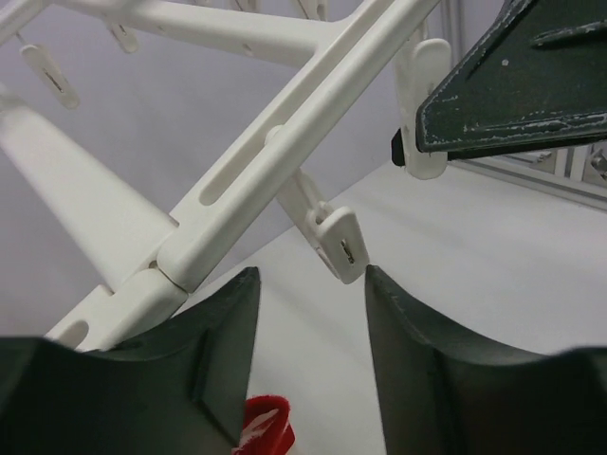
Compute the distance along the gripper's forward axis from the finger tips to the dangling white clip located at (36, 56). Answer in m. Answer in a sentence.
Along the tool axis, the dangling white clip located at (36, 56) sits beyond the tool tip by 0.194 m.
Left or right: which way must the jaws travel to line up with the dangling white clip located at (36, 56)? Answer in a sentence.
The dangling white clip located at (36, 56) lies to the gripper's left.
